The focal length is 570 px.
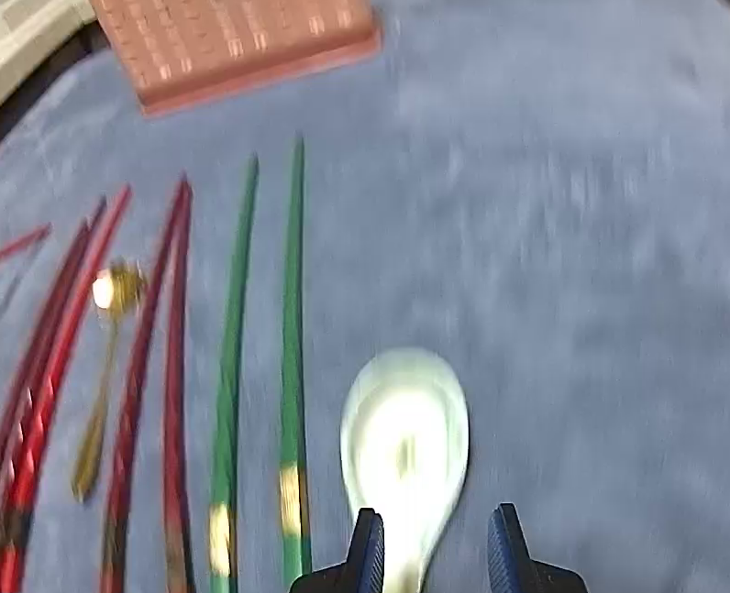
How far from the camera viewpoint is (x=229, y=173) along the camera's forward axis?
1.029ft

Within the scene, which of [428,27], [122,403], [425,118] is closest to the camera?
[122,403]

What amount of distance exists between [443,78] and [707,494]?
0.275 meters

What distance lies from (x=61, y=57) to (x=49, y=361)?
0.649 metres

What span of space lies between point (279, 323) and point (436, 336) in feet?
0.215

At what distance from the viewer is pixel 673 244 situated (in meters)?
0.207

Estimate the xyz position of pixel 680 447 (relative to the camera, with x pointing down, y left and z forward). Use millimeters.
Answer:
(45, -99, 154)

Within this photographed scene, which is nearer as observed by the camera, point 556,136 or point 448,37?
point 556,136

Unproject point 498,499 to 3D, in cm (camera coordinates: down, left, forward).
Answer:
(6.1, -4.0, 16.0)

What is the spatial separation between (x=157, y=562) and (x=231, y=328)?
9.8 cm

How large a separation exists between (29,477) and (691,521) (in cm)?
25.7

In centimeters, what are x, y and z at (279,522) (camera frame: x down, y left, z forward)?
(7.3, 2.9, 17.4)

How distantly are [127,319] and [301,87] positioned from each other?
0.196 meters

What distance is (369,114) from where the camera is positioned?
1.045ft

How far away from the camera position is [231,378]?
215 millimetres

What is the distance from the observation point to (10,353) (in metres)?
0.272

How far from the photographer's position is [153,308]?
256mm

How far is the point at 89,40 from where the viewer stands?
2.459 feet

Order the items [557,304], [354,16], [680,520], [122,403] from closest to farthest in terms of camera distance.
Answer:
[680,520] → [557,304] → [122,403] → [354,16]

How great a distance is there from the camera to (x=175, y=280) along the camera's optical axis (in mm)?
261

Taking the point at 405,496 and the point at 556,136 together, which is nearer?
the point at 405,496

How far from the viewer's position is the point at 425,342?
20.5 cm

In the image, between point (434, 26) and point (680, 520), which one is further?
point (434, 26)
